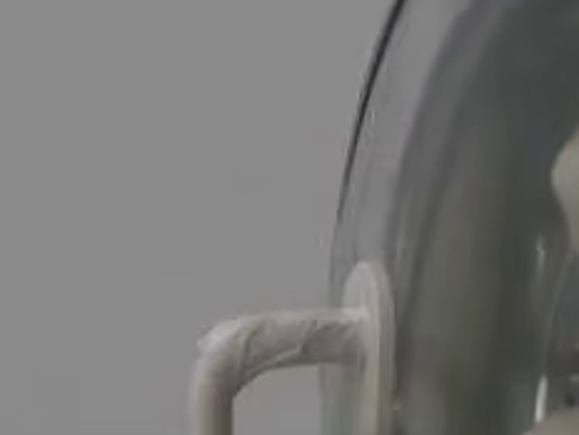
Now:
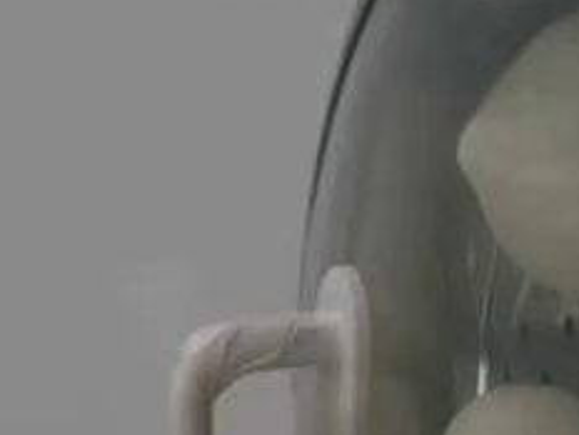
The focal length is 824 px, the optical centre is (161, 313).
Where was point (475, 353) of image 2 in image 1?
[535, 374]
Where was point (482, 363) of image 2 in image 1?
[542, 384]
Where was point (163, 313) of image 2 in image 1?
[197, 324]
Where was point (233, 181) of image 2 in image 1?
[270, 194]
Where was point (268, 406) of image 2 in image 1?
[297, 421]
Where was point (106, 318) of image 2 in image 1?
[139, 327]
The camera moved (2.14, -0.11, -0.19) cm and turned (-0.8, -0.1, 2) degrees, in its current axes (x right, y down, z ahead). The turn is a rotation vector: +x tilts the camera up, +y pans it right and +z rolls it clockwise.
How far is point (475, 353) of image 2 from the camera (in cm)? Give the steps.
Same point in image 1: (535, 374)
Lens distortion: small
Corrected for the turn = (535, 374) rotated by (0.8, 0.1, -2) degrees = (538, 349)
Shift in x = 538 - 475 = 63 px
Pixels from centre = 538 - 161 = 377 px
Depth = (focal length · move right - pixels from centre · move ahead) / shift = (824 · 2.14 - 377 · (-0.19)) / 63 = (1763.36 - (-71.63)) / 63 = 1834.99 / 63 = 29.1 cm
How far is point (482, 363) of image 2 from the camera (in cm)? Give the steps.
Same point in image 1: (542, 384)
Lens distortion: small
Corrected for the turn = (542, 384) rotated by (0.8, 0.1, -2) degrees = (545, 359)
Shift in x = 545 - 482 = 63 px
Pixels from centre = 545 - 161 = 384 px
Depth = (focal length · move right - pixels from centre · move ahead) / shift = (824 · 2.14 - 384 · (-0.19)) / 63 = (1763.36 - (-72.96)) / 63 = 1836.32 / 63 = 29.1 cm
